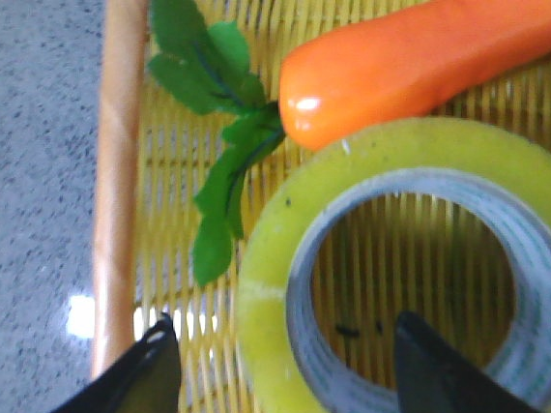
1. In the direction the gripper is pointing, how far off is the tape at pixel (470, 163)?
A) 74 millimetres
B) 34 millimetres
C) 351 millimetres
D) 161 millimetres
B
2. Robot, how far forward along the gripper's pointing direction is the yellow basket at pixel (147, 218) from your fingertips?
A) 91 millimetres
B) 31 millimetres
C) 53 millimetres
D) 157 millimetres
C
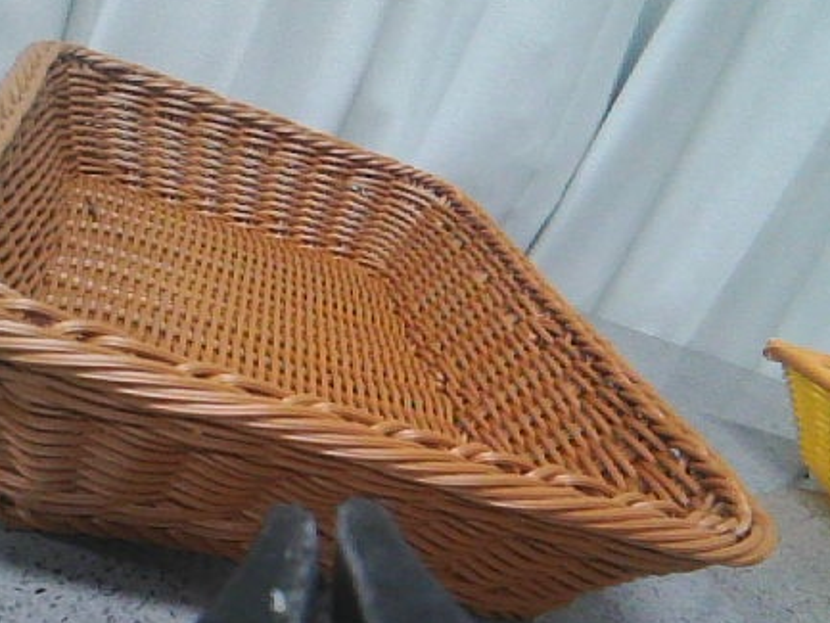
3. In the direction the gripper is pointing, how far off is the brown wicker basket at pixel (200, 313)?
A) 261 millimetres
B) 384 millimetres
A
